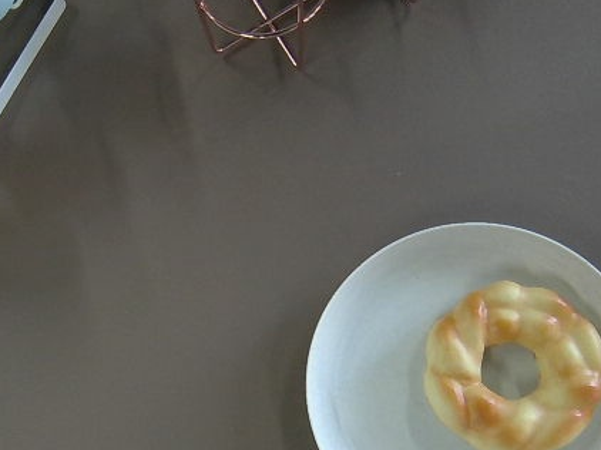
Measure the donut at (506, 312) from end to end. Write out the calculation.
Real span ≈ 10.1 cm
Opposite edges: (446, 315), (585, 427)
Span in the image = sqrt((585 - 446)^2 + (427 - 315)^2) = 179 px
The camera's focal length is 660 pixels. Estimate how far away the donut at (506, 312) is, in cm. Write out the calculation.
Distance = focal length * real span / span in the image = 660 * 10.1 / 179 = 37.2 cm
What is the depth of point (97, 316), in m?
0.459
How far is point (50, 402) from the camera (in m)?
0.457
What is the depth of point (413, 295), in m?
0.424
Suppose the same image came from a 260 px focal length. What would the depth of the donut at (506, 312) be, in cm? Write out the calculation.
Distance = focal length * real span / span in the image = 260 * 10.1 / 179 = 14.7 cm
